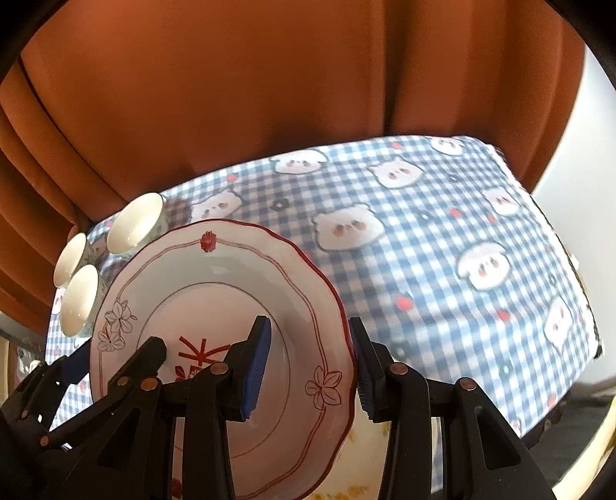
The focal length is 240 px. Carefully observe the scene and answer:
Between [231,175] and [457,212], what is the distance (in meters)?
0.415

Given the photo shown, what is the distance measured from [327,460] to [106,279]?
47.6 cm

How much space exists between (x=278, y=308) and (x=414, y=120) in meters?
0.499

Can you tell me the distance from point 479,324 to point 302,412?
26.0 cm

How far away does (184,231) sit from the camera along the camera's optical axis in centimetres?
13.1

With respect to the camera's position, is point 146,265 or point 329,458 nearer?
point 329,458

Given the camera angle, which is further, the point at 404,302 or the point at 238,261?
the point at 404,302

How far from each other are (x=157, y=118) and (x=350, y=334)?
445mm

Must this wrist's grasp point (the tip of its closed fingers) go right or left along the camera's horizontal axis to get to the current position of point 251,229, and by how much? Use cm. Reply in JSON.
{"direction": "left", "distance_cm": 3.1}

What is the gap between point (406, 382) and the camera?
0.067 meters

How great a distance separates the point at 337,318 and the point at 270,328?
3.4cm

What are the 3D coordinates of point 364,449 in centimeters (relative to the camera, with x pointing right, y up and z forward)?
(6.0, -18.9, 18.1)

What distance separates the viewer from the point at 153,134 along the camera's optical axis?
32.1cm

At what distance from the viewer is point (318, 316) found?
0.339ft

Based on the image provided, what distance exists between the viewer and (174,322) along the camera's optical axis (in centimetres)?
13.3

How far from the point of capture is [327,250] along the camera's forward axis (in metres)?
0.316

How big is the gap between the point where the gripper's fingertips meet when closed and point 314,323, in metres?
0.028

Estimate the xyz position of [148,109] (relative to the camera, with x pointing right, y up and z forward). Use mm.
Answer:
(-270, 264, 272)

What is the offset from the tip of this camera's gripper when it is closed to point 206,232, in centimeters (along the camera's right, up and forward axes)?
(-5.9, 5.5, 0.0)

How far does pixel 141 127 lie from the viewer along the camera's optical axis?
11.60 inches

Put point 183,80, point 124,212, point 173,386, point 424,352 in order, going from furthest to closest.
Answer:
point 124,212 > point 183,80 > point 424,352 > point 173,386

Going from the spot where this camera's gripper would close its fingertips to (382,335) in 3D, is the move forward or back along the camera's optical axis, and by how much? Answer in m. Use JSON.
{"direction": "forward", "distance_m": 0.120}

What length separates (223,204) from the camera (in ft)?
1.270

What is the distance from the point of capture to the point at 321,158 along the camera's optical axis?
42.2 centimetres

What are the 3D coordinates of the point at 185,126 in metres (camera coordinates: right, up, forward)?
(-0.216, 0.246, 0.334)

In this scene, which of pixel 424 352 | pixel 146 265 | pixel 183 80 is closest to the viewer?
pixel 146 265

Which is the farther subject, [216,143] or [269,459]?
[216,143]
